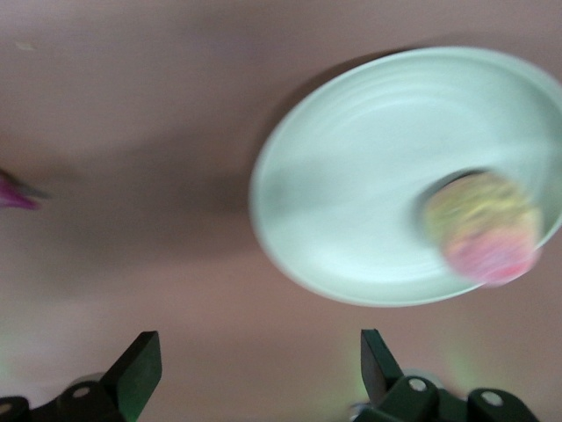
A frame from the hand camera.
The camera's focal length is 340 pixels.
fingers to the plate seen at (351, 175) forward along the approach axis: 3.9 inches
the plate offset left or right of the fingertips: 2.5 inches right
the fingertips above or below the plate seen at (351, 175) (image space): Below
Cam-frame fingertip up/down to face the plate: Up
